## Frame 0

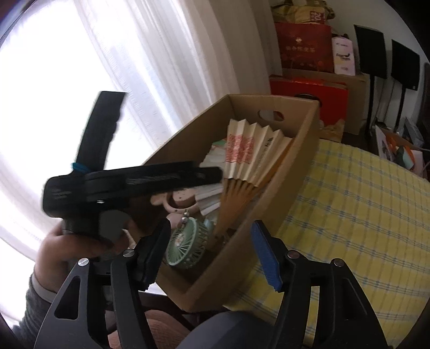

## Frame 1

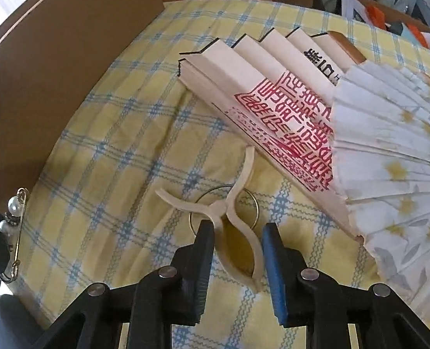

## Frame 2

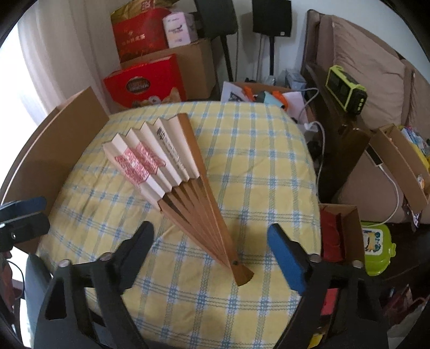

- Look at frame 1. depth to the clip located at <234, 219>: 137 mm
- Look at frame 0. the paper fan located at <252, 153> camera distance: 301 mm
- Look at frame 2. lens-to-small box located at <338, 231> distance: 351 mm
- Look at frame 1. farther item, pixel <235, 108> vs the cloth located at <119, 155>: the cloth located at <119, 155>
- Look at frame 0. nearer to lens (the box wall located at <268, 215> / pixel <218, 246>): the box wall located at <268, 215>
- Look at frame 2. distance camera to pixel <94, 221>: 186 mm
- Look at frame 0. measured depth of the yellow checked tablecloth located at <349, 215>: 202 mm
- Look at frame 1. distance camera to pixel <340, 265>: 120 mm
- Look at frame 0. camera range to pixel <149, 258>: 73 mm
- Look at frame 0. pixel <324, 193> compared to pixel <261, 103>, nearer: pixel <324, 193>
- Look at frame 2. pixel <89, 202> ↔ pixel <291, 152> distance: 319 mm
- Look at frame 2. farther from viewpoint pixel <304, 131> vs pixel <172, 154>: pixel <304, 131>
